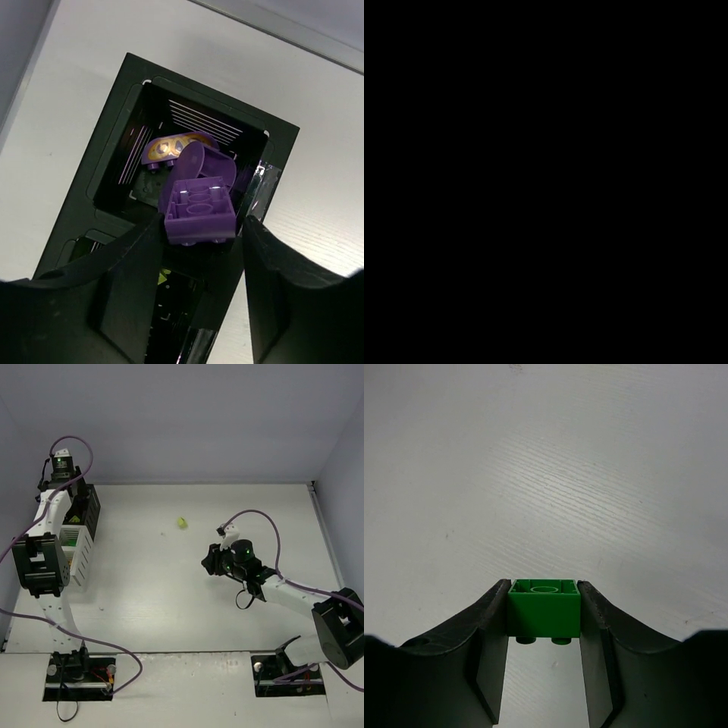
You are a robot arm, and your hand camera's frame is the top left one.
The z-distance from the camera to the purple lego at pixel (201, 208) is 0.142 m.
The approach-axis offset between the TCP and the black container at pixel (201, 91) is 0.063 m.
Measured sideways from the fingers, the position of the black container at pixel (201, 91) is 0.001 m to the left.
